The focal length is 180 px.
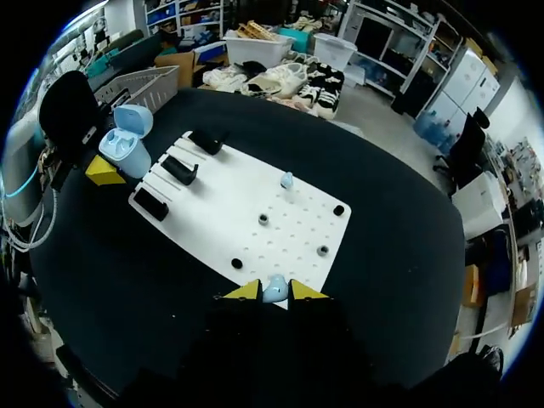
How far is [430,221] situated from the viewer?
0.27 m

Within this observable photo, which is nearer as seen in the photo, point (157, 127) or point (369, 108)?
point (157, 127)

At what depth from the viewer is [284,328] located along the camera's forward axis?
0.18m

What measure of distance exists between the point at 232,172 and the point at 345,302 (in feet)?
0.76

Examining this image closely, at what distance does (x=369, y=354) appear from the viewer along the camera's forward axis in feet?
0.55

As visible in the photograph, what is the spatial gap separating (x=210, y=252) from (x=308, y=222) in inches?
4.95

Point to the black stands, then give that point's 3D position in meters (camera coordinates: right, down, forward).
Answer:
[180, 168], at (-0.125, -0.059, 0.207)

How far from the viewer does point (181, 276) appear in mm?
187

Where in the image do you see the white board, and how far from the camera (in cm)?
[222,212], 21.8 cm

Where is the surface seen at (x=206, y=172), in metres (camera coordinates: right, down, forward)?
(-0.099, -0.058, 0.238)

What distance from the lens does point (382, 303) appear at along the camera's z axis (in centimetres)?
19.7

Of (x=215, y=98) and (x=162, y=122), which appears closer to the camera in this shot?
(x=162, y=122)

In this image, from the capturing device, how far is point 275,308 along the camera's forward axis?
0.615 feet

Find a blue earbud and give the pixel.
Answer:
(273,286)

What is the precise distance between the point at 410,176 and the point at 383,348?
1.112 ft

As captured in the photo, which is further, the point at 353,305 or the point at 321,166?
the point at 321,166

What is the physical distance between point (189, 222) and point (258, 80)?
68.6 centimetres

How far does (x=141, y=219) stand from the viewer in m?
0.20

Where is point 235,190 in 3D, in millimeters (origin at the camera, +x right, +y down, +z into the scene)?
(-54, -30, 231)

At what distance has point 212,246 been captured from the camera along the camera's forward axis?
200 mm
